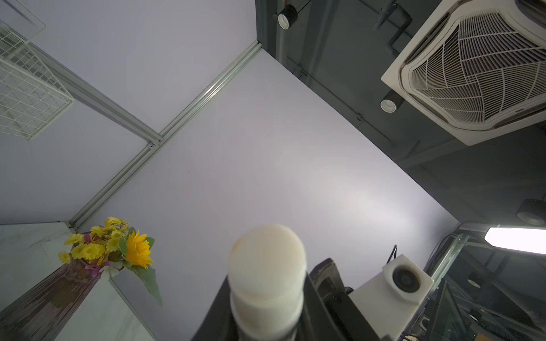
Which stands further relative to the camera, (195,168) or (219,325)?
(195,168)

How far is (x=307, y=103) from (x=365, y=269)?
61.8 centimetres

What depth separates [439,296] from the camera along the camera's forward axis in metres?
0.507

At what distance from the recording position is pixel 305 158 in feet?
2.434

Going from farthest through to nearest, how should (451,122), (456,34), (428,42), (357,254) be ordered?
1. (451,122)
2. (428,42)
3. (456,34)
4. (357,254)

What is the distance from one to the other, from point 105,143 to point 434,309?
1.030 m

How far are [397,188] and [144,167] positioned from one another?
963 millimetres

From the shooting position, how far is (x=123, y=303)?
0.575 m

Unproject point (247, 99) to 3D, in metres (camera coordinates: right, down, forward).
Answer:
(-0.086, -0.266, 0.793)

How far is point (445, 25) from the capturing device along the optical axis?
1.257 m

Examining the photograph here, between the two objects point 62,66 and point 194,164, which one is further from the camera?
point 194,164

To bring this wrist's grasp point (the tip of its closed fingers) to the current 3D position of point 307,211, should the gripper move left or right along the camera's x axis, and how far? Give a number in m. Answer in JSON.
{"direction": "right", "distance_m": 0.144}

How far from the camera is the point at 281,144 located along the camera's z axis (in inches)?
29.66

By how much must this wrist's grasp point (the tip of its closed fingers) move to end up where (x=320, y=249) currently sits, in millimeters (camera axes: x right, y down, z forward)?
(183, 221, 581)

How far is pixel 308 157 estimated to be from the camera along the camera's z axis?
74.2 centimetres

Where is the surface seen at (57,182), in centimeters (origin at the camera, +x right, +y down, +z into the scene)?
(-60.5, 3.9, 54.8)

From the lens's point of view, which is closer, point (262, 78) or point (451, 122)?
point (262, 78)

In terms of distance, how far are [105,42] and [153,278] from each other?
485 mm

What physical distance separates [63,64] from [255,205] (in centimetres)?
58.9

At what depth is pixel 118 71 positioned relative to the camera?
481mm

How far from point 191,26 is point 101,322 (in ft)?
2.580

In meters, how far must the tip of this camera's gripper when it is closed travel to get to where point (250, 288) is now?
0.044

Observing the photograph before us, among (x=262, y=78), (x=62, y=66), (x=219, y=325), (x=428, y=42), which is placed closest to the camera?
(x=219, y=325)

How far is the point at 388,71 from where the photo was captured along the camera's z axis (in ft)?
5.738

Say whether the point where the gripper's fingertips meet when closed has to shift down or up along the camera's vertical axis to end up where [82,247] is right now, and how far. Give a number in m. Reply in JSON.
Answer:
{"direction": "down", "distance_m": 0.072}

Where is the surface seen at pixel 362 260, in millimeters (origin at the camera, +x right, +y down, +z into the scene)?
(330, 304, 669)

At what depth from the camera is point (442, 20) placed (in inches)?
50.85
